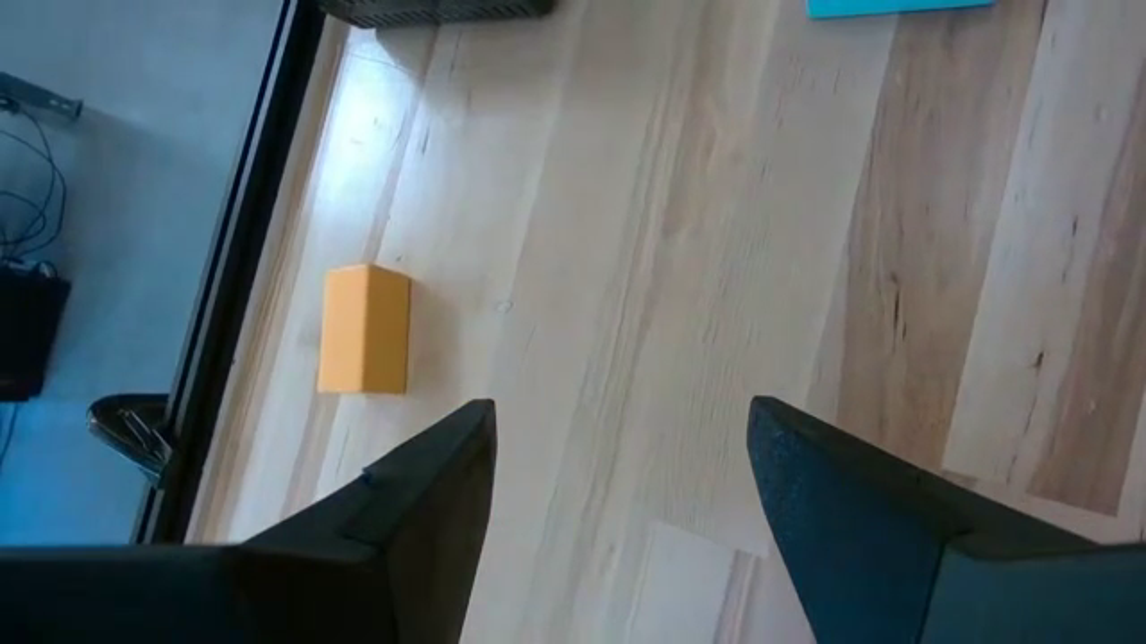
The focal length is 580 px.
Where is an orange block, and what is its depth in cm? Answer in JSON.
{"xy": [364, 351], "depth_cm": 26.7}
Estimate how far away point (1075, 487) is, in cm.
17.1
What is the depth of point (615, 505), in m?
0.232
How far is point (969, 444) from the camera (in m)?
0.184
